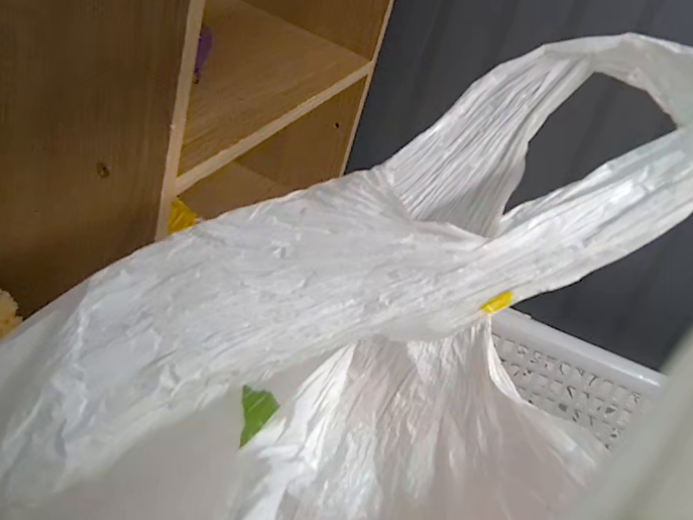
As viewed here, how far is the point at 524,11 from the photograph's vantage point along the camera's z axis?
0.601 m

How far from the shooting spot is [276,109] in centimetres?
47.6

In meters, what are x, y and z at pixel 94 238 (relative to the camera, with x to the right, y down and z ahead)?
(-0.138, -0.011, 0.391)

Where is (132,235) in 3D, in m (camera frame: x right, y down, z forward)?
(-0.114, -0.013, 0.379)

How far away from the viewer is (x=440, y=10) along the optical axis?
0.629 metres

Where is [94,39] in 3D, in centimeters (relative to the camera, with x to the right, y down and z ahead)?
(-12.0, -9.9, 33.6)

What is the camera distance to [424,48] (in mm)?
650

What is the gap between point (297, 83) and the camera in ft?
1.726

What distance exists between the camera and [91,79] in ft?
1.137

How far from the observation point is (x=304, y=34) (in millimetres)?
613

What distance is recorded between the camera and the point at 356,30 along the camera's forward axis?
1.989ft

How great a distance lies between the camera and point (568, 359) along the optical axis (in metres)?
0.460
